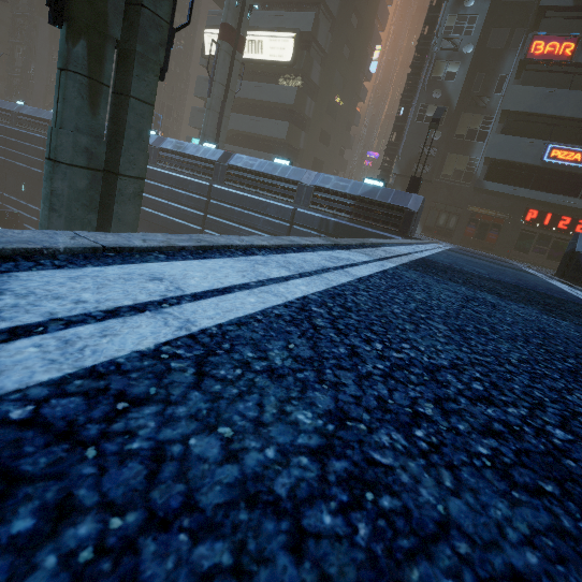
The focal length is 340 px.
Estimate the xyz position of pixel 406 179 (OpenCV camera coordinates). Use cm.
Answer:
(943, -910, 2733)

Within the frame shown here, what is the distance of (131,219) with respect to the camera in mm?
8801

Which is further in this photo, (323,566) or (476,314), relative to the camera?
(476,314)

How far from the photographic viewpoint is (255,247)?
9.10 feet

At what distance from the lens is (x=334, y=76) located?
3477 cm

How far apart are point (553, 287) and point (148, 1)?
1068cm

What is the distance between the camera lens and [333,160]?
41167 mm

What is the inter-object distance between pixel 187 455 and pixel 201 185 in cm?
2241

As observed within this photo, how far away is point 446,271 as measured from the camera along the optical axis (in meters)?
4.77

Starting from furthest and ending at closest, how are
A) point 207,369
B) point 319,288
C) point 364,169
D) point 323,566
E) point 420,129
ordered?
point 364,169
point 420,129
point 319,288
point 207,369
point 323,566

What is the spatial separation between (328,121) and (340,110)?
3492mm

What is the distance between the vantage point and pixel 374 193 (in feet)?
56.1

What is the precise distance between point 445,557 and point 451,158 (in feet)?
98.1

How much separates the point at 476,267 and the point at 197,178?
62.7ft

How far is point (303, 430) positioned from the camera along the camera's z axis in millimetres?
762

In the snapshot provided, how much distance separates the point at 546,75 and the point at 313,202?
55.7 feet

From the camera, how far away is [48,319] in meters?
0.93

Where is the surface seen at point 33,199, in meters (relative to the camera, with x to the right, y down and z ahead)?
(-22.46, -8.11, 30.21)

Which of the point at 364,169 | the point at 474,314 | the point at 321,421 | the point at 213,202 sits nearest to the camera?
the point at 321,421

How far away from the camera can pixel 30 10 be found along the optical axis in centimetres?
4607

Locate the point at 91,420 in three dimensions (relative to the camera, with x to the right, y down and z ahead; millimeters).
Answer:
(-359, 232, 643)

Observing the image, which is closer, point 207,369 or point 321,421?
point 321,421

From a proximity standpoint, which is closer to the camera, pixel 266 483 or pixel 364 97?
pixel 266 483
